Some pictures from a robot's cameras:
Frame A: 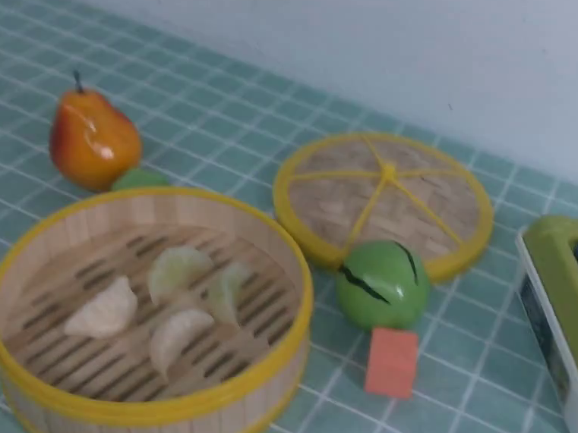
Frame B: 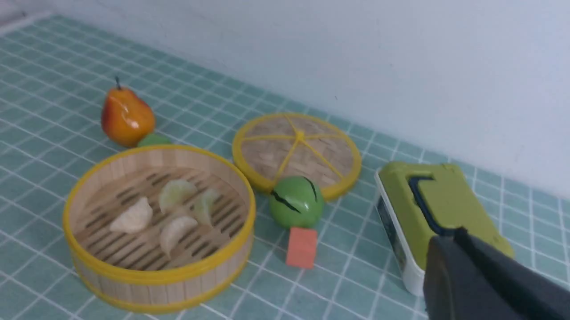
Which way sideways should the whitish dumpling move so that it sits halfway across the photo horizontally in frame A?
Right.
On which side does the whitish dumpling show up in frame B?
Left.
